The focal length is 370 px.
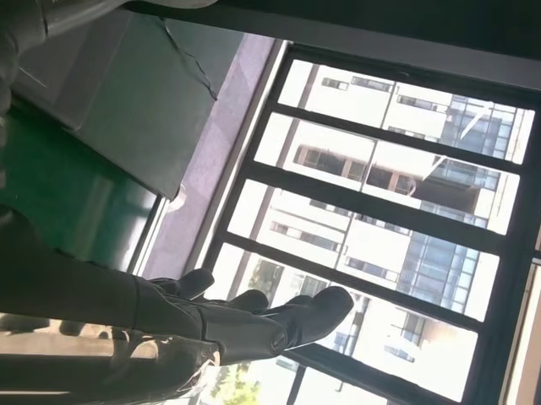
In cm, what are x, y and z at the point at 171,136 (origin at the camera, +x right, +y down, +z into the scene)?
(-16.3, -10.8, 58.9)

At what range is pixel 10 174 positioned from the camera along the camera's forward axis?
0.39m

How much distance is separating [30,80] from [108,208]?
0.909ft

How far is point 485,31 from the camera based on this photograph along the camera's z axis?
0.875 ft

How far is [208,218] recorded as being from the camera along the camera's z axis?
6.092ft

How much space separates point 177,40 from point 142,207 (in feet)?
0.93

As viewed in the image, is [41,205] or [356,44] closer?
[356,44]

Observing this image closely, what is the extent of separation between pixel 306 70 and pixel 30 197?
2.16 metres

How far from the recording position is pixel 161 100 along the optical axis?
537mm

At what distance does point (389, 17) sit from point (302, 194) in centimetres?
185.6

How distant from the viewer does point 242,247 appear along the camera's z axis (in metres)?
2.08

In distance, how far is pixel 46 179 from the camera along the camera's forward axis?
432mm

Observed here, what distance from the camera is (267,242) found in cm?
209.5

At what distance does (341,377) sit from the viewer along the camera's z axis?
5.866 ft

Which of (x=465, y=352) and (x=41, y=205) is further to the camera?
(x=465, y=352)

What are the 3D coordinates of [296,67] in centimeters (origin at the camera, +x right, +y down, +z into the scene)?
(16.2, -86.5, 235.1)

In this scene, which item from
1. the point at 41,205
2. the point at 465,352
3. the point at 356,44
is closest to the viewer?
the point at 356,44

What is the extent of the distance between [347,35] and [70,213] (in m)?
0.41

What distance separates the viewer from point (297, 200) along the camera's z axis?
6.989 feet

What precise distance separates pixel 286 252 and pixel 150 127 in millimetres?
1608

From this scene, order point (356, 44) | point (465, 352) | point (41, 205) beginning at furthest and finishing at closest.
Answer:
point (465, 352), point (41, 205), point (356, 44)

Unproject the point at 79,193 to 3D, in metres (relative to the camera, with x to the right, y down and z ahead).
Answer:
(-0.264, -0.012, 0.488)
